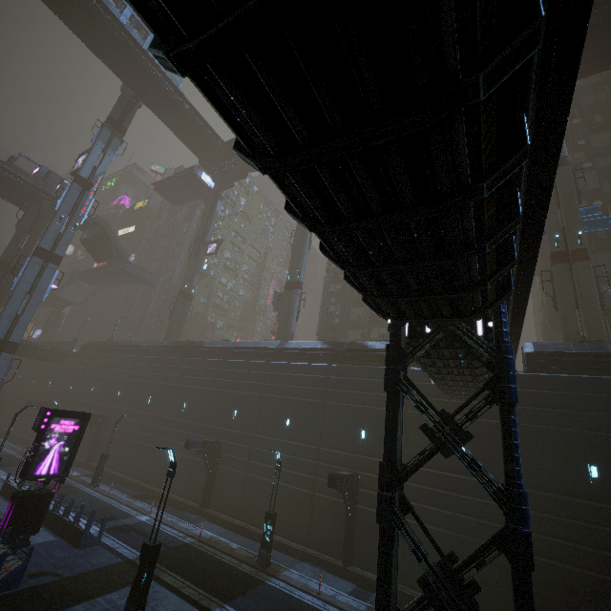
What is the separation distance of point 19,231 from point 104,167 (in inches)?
514

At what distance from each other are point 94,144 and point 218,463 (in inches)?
1427

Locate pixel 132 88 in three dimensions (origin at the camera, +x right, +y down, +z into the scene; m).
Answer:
(-20.72, -25.97, 36.53)

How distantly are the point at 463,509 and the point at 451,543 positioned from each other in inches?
72.9

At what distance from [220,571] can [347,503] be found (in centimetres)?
757

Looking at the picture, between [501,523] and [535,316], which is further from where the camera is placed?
[535,316]

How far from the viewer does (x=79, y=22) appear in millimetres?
30797

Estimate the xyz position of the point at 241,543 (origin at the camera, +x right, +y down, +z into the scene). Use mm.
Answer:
(-3932, 14534, 18641)

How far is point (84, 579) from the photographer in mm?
12609

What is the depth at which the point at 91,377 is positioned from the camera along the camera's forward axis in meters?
40.0

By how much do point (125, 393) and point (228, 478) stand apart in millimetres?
18840

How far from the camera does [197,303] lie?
58938mm

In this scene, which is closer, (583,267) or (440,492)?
(440,492)

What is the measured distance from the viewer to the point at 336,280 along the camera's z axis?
3903cm

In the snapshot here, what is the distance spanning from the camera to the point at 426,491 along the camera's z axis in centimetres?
1772

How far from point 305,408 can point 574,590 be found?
16.3 meters

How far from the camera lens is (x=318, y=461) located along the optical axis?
71.4 feet

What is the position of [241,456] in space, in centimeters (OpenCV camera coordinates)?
(-523, 1228, 2480)

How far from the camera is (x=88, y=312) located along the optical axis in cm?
7162

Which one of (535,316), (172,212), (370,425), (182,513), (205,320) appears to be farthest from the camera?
(172,212)

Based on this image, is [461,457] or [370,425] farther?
[370,425]

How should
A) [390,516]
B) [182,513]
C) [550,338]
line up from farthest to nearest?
[550,338]
[182,513]
[390,516]

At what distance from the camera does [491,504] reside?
1612 centimetres
